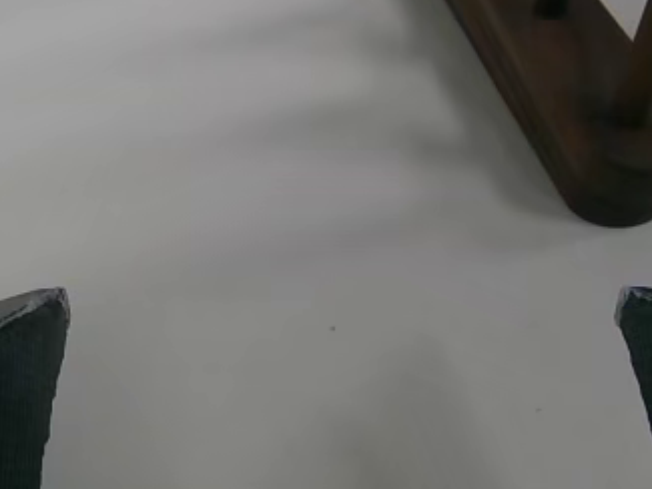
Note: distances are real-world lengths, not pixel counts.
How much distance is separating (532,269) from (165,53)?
4.29 inches

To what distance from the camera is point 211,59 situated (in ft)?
0.666

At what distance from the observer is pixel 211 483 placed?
13.1cm

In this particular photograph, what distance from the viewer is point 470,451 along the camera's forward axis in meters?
0.134

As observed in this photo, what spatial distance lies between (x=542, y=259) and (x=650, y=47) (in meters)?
0.045

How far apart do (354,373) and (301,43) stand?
0.099m

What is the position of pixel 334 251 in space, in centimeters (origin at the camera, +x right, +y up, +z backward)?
(0.1, -0.1, -16.4)

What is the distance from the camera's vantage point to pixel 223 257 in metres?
0.163

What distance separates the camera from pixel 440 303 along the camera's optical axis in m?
0.155

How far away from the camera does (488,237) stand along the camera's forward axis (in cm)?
16.6

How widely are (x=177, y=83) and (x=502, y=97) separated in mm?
79

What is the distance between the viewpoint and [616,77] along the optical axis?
0.167m

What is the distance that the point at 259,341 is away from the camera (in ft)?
0.491

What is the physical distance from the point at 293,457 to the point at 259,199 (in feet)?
0.199

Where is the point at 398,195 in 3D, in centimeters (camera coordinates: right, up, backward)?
(1.5, 1.1, -17.4)

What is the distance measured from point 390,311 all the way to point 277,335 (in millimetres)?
22

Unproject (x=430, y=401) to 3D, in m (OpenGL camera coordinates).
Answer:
(0.018, -0.028, -0.141)

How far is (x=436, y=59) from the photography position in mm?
202
